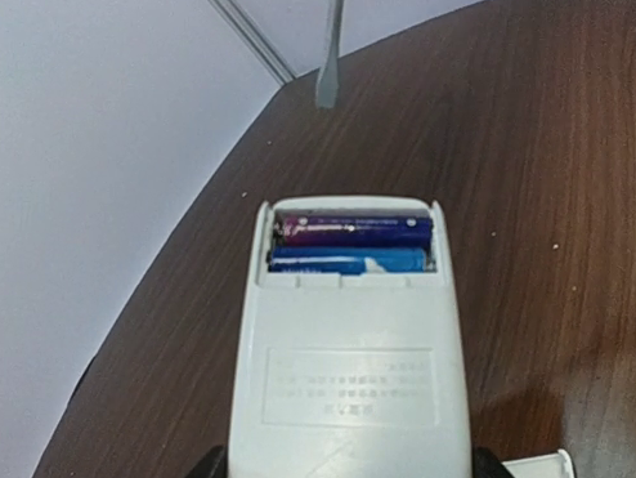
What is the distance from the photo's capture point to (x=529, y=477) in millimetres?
144

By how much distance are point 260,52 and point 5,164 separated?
519mm

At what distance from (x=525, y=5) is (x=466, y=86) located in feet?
0.566

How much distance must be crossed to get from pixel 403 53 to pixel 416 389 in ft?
1.753

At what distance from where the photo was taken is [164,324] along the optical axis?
447 millimetres

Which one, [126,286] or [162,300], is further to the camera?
[126,286]

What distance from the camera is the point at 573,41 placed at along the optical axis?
0.318m

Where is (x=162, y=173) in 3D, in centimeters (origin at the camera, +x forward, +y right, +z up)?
(65.6, -24.7, 10.4)

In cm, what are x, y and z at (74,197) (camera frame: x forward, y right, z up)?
(55.9, -35.3, 6.0)

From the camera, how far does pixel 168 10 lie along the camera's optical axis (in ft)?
2.223

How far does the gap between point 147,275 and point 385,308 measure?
0.551m

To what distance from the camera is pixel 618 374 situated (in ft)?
0.481

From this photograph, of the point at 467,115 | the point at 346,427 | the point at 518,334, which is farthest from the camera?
the point at 467,115

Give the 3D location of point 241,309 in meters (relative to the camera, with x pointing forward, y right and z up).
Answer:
(0.367, -0.066, -0.061)

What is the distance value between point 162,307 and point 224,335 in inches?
6.27

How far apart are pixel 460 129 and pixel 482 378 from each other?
0.219 meters

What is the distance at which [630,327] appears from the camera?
15.5 centimetres

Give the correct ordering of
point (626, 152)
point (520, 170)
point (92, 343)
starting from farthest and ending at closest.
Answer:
point (92, 343) → point (520, 170) → point (626, 152)

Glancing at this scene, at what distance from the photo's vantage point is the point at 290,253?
0.118 metres

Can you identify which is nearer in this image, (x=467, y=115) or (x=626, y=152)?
(x=626, y=152)

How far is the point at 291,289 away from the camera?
109mm

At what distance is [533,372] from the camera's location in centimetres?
17.5

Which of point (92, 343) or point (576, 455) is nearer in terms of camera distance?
point (576, 455)
